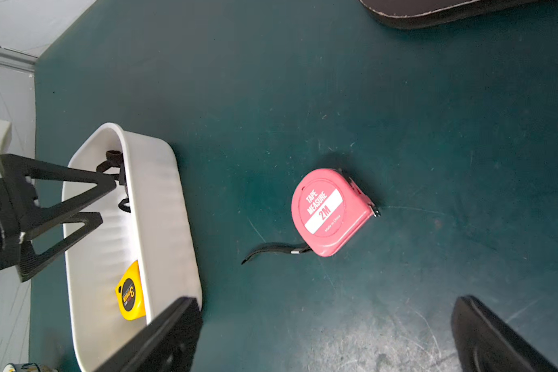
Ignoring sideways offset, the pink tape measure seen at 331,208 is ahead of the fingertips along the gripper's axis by 11 centimeters.
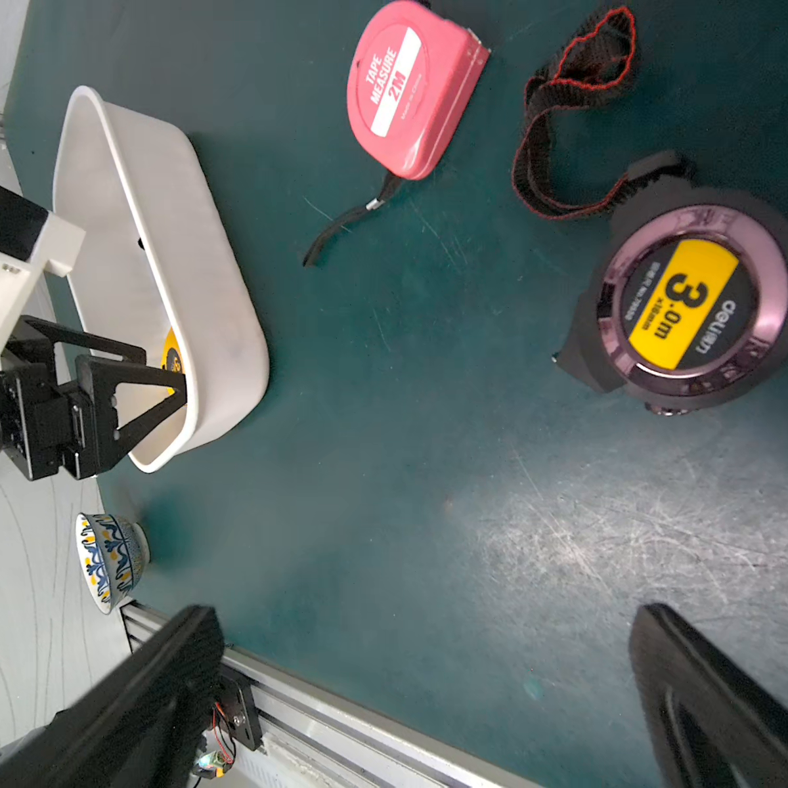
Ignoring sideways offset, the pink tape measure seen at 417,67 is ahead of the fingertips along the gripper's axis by 16 centimeters.
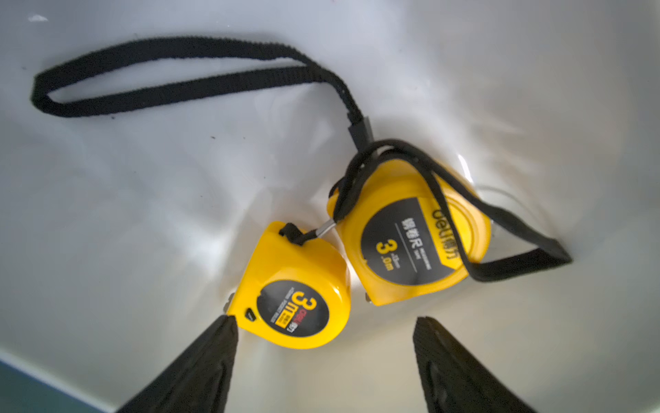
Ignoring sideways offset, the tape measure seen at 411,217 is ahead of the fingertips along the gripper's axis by 1 centimeter.
